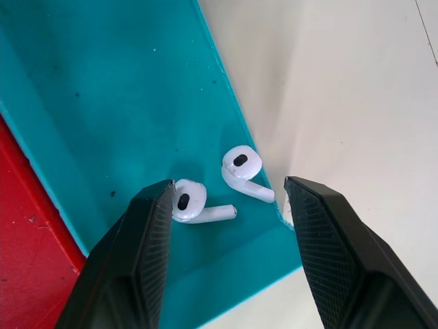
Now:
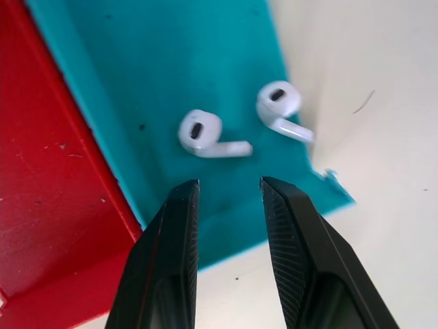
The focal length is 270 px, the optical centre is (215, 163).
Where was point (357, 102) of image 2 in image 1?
hidden
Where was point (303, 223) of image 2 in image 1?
on the gripper
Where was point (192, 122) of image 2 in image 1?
moved
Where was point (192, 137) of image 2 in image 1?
moved
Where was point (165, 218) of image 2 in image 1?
on the gripper
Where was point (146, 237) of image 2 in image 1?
on the gripper
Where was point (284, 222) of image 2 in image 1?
on the gripper
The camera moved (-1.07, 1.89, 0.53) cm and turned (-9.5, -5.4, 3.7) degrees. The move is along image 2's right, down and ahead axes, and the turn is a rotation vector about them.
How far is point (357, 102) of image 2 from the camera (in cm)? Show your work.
Same point in image 1: hidden, so can't triangulate
Estimated depth ≈ 14.0 cm
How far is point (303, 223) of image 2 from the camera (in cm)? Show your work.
Same point in image 1: it moves with the camera, so can't triangulate
Estimated depth ≈ 6.6 cm
